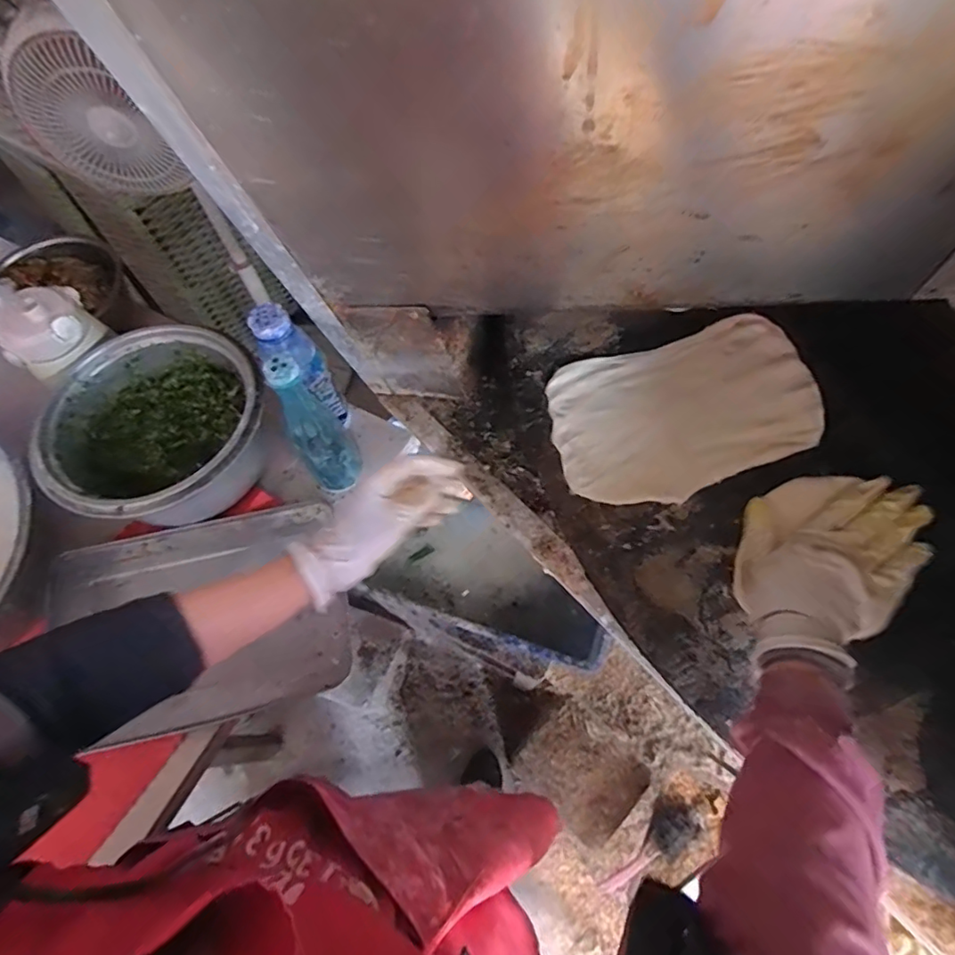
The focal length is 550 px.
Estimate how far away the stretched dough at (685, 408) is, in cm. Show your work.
Edge pixels: (559, 457), (817, 382)
Physical size: about 25.5 cm
Size in the image = sqrt((817 - 559)^2 + (457 - 382)^2) = 269 px
Depth = focal length * physical size / size in the image = 550 * 25.5 / 269 = 52.1 cm
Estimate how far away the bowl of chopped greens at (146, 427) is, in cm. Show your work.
Edge pixels: (29, 447), (265, 447)
Physical size: about 28.9 cm
Size in the image = 265 - 29 = 236 px
Depth = focal length * physical size / size in the image = 550 * 28.9 / 236 = 67.4 cm
